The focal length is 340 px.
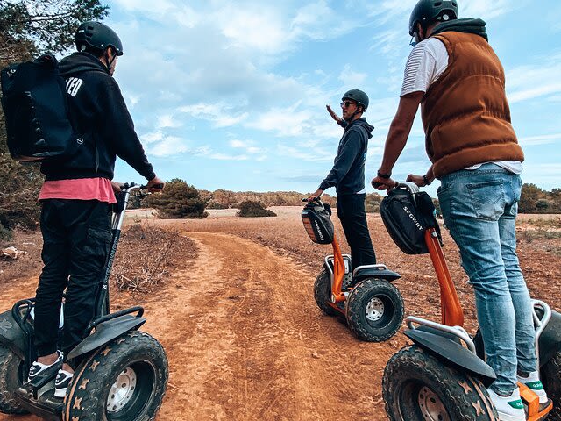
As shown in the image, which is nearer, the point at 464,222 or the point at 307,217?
the point at 464,222

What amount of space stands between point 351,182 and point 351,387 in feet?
7.22

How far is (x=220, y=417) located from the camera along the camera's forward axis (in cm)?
237

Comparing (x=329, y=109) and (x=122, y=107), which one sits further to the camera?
(x=329, y=109)

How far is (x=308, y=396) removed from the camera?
260cm

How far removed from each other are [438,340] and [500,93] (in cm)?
144

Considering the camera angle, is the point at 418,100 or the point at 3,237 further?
the point at 3,237

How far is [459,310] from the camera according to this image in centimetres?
213

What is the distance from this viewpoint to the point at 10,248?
7.83m

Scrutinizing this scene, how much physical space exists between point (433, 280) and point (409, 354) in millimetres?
4571

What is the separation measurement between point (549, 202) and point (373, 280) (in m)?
29.1

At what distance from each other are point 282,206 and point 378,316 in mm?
32521

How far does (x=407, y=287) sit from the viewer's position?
5.57 metres

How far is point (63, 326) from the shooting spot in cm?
212

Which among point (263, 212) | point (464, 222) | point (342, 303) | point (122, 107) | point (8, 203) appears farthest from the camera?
point (263, 212)

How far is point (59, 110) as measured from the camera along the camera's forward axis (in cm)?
198

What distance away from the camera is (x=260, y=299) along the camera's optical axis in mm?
5145

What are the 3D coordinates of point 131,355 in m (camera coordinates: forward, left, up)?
(2.06, 0.90, -0.88)

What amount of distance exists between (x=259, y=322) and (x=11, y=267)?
6.15m

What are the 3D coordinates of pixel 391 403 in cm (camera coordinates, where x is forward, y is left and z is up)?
(198, -65, -113)

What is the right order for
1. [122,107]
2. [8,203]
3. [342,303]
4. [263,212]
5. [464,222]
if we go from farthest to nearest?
[263,212], [8,203], [342,303], [122,107], [464,222]

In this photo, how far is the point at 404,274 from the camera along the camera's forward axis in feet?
21.4

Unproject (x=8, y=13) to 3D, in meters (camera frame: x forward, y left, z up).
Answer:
(7.44, 5.96, 4.31)
